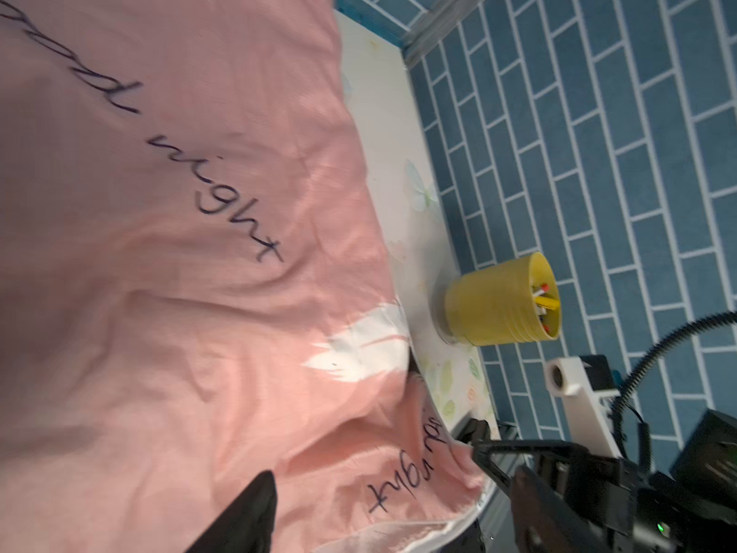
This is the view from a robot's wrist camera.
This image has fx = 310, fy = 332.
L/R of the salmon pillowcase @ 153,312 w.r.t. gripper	Left.
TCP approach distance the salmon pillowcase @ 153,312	0.064 meters.
